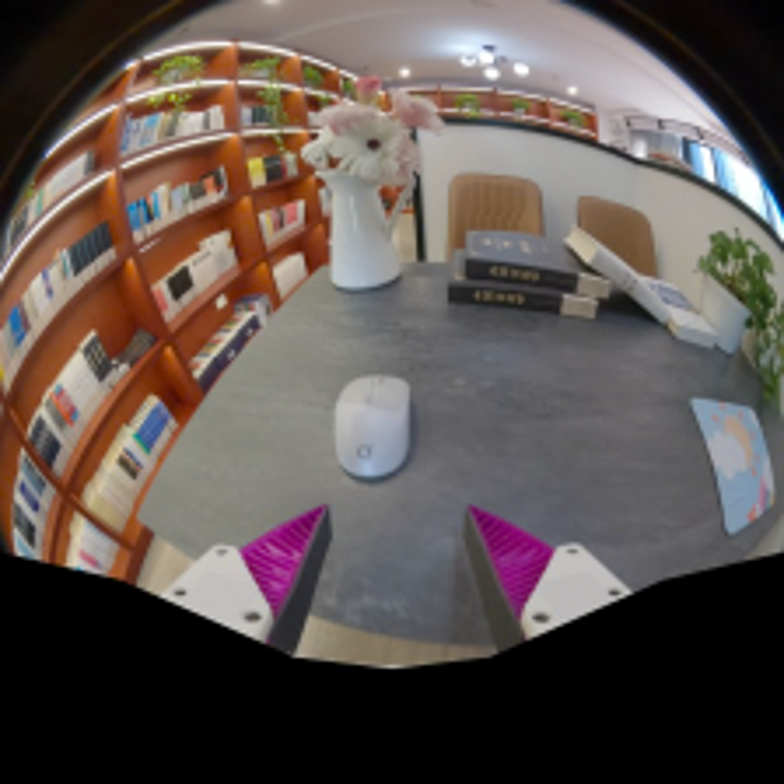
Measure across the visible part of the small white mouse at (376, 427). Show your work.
Actual size ≈ 5.7 cm
Opposite edges: (337, 427), (407, 427)
Size in the image = 407 - 337 = 70 px
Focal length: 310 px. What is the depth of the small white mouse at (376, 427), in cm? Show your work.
Depth = focal length · actual size / size in the image = 310 · 5.7 / 70 = 25.2 cm
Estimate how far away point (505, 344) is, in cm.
35.5
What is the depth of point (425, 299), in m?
0.452
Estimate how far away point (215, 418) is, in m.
0.312
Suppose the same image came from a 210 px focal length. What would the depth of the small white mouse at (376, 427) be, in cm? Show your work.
Depth = focal length · actual size / size in the image = 210 · 5.7 / 70 = 17.1 cm
